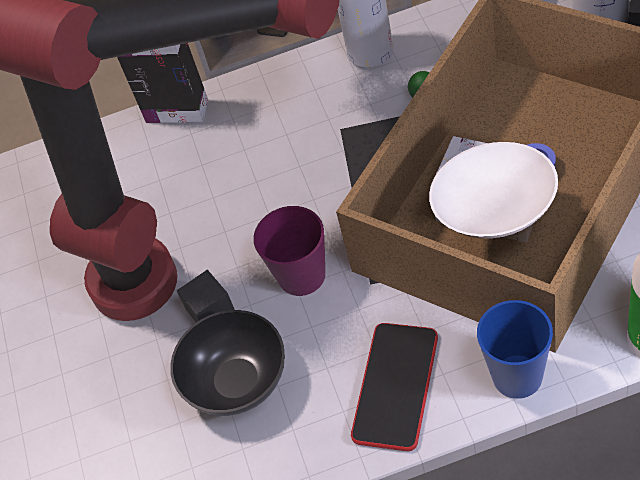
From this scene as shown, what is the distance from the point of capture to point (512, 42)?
1.504m

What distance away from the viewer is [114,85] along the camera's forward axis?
286.2 cm

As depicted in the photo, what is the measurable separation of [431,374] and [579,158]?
1.119 feet

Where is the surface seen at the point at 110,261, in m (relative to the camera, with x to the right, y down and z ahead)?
(-0.232, 0.024, 1.302)

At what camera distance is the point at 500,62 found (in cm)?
154.1

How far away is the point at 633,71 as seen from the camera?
1.429 metres

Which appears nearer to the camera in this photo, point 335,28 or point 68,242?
point 68,242

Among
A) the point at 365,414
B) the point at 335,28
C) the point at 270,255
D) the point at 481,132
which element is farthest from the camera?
the point at 335,28

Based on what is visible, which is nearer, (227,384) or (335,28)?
(227,384)

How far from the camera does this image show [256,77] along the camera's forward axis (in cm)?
160.5

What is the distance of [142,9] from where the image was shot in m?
1.161

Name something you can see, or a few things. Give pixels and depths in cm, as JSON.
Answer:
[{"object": "block", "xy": [204, 296], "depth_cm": 135.4}, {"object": "bowl", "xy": [228, 362], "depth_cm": 134.5}]

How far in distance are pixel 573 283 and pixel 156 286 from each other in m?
0.483

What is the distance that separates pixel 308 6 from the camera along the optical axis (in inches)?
48.18

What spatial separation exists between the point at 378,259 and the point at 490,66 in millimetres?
360

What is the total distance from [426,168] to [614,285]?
11.02 inches

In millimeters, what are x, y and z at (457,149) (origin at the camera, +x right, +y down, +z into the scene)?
(162, -106, 1379)

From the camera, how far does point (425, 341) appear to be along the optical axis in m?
1.312
